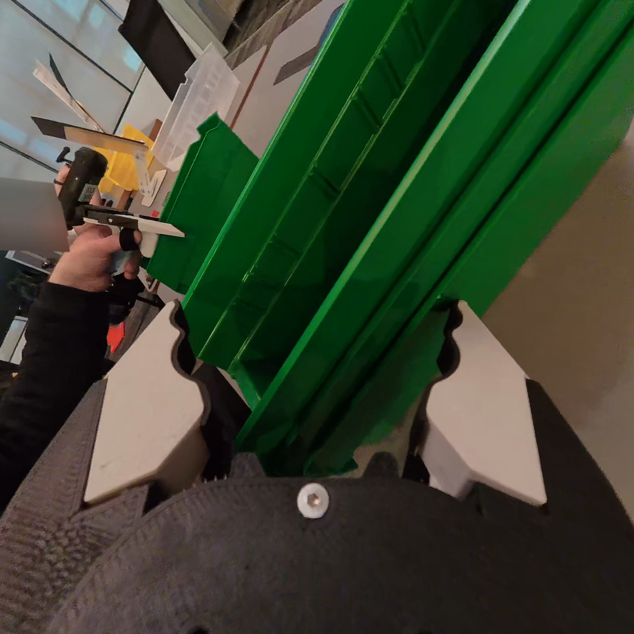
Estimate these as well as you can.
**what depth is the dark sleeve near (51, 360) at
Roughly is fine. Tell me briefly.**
41 centimetres from the camera.

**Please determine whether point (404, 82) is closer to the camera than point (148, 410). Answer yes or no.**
No

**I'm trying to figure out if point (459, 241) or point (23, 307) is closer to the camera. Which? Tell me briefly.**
Point (459, 241) is closer to the camera.

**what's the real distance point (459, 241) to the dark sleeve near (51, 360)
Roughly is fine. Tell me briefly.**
56 centimetres

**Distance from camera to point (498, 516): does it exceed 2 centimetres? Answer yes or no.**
Yes

